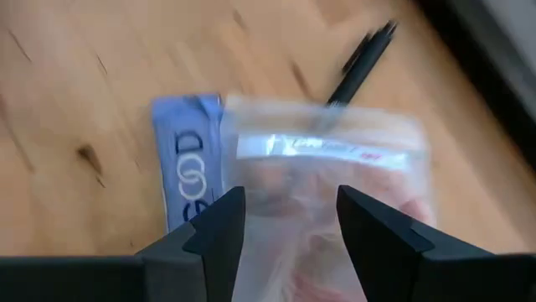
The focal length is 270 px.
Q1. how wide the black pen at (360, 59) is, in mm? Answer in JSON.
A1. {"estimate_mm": 13}

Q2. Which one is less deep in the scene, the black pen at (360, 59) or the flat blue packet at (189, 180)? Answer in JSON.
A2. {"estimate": "flat blue packet"}

